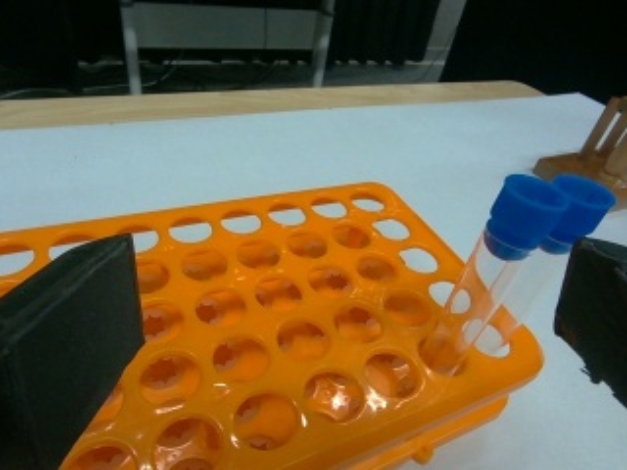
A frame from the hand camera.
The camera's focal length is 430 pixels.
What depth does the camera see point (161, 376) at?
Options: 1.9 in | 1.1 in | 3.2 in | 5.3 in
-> 5.3 in
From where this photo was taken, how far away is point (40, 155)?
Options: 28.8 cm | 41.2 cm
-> 28.8 cm
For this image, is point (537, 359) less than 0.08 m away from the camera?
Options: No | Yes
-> No
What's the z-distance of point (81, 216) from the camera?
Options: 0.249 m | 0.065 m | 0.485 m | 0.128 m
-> 0.249 m
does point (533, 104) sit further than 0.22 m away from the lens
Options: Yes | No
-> Yes
